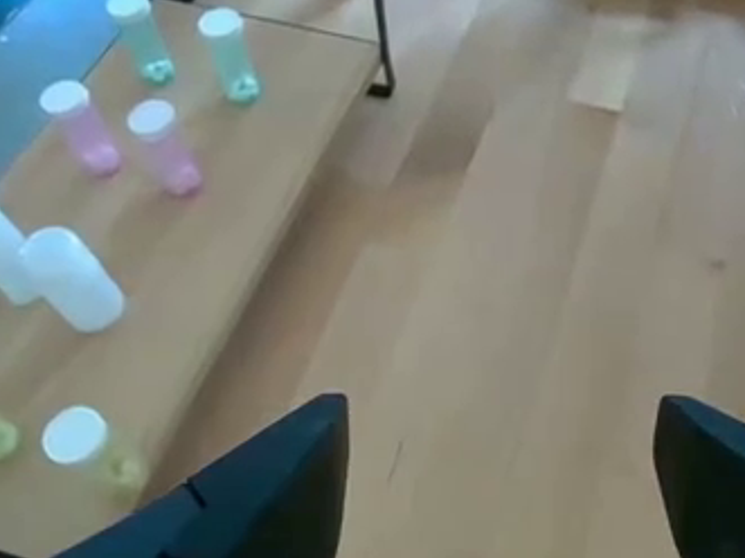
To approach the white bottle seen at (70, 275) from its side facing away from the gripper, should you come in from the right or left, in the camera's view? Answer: Left.
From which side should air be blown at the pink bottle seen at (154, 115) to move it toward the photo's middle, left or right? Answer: Left.
